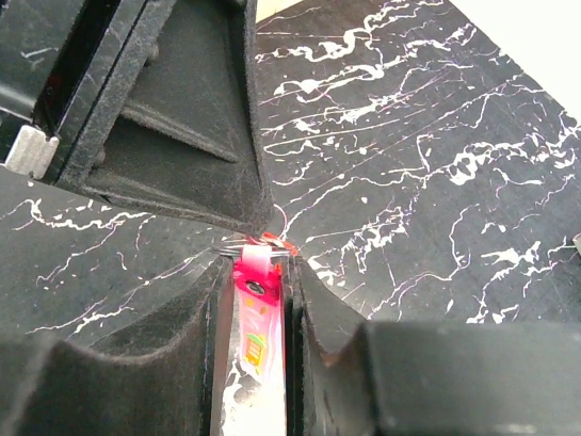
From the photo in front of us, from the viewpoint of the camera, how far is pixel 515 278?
0.340 metres

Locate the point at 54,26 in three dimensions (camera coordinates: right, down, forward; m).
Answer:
(-0.042, -0.035, 0.074)

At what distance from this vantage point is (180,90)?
114mm

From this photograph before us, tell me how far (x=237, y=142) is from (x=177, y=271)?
16.5 cm

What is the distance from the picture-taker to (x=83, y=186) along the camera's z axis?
0.099 metres

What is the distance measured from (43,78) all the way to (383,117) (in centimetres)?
34.2

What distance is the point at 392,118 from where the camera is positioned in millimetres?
389

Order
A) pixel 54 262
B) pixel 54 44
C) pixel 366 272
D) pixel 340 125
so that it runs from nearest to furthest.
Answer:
pixel 54 44
pixel 54 262
pixel 366 272
pixel 340 125

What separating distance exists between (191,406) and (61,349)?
0.036m

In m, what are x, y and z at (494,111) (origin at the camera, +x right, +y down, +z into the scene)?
(0.207, -0.109, 0.428)

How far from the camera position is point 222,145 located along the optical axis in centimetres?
13.1

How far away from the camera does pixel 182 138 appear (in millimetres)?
114

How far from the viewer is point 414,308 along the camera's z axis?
0.307 metres

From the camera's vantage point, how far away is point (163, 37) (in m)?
0.105

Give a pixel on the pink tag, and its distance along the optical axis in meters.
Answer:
(257, 323), 0.159 meters

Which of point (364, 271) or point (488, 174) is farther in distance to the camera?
point (488, 174)

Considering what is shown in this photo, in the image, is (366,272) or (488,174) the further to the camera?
(488,174)

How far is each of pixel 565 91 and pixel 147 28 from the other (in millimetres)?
516
